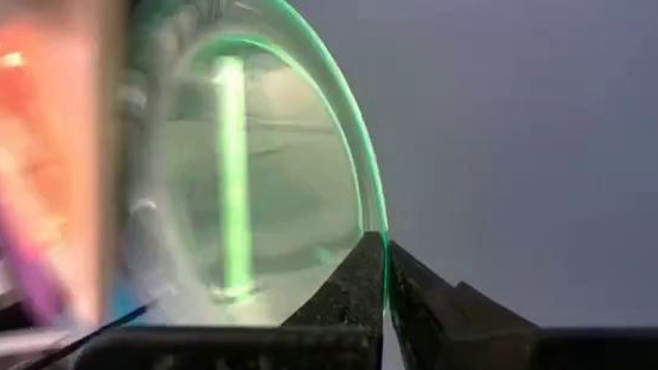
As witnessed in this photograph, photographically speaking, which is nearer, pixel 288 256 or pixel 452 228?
pixel 452 228

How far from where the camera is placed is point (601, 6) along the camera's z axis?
0.089 m

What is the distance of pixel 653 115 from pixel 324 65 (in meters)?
0.100

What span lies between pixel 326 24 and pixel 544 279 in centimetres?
11.3

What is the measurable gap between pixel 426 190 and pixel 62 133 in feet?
0.666

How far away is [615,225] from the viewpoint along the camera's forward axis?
0.101 metres

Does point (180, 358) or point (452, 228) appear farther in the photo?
point (452, 228)

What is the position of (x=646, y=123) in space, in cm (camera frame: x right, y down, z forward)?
(7.6, -1.5, 9.0)

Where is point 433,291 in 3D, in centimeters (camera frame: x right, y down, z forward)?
(1.9, 1.9, 7.0)

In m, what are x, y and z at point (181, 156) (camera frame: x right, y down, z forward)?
(-0.073, -0.014, 0.193)

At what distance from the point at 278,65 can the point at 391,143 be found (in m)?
0.054

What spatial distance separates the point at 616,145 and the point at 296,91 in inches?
4.12

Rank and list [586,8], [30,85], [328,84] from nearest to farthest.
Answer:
[586,8], [328,84], [30,85]

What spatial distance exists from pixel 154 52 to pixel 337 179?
0.364ft

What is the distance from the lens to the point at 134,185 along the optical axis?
0.731ft

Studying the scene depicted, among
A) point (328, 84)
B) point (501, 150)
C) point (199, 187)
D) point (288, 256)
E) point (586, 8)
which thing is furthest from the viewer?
point (199, 187)

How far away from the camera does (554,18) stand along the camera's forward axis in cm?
9.5

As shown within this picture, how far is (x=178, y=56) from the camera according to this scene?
0.177 m

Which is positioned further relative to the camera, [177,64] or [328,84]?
[177,64]

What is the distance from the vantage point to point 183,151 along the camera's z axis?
19.1 centimetres

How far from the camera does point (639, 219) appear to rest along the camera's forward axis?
0.097 metres

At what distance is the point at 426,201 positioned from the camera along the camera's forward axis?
13.4 cm

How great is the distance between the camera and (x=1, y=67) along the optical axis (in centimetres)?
24.8
